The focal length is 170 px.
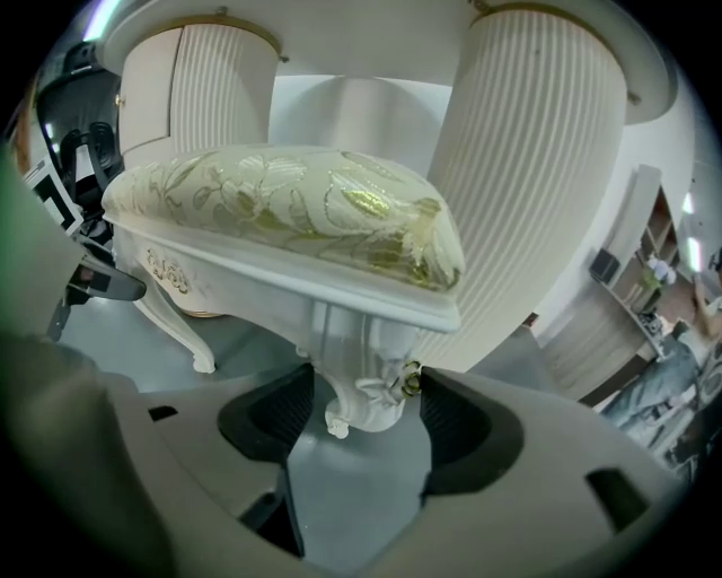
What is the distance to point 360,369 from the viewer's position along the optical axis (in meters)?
0.078

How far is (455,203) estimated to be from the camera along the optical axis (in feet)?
0.674

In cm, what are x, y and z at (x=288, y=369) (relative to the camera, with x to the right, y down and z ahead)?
(-3.9, 4.4, 8.0)

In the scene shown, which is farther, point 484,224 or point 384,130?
point 384,130

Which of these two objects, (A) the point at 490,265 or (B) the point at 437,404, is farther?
(A) the point at 490,265

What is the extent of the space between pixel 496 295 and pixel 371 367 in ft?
0.788

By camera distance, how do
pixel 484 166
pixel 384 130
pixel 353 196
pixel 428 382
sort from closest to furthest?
pixel 353 196 → pixel 428 382 → pixel 484 166 → pixel 384 130

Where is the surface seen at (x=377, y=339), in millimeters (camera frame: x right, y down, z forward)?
(6, 23, 71)

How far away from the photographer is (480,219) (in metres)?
0.185

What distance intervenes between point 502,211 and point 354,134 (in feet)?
1.849

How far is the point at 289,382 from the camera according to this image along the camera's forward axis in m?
0.069

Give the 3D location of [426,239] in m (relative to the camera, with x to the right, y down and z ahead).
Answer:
(0.022, -0.016, 0.056)

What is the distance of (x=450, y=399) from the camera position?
0.061 m

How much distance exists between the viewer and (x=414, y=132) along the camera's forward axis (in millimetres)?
429

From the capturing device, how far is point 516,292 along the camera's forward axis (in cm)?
20.2

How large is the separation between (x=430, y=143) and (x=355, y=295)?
24.88 inches

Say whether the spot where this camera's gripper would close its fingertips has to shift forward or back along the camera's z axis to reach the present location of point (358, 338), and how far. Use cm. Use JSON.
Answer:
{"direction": "back", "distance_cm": 3.5}

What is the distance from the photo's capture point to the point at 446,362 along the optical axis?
332 millimetres

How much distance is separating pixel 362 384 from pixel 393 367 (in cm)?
1.8

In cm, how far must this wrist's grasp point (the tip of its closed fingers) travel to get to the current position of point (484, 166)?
26.0

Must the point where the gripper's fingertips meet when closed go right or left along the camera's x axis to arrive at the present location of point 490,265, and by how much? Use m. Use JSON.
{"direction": "right", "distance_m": 0.180}

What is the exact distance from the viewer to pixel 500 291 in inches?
8.26

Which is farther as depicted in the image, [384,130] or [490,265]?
[384,130]

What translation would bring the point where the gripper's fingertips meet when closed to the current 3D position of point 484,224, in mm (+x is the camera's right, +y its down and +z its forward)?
(161, -132, 76)

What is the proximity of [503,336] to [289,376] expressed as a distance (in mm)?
378

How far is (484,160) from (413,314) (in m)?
0.229

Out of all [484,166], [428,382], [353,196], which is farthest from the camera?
[484,166]
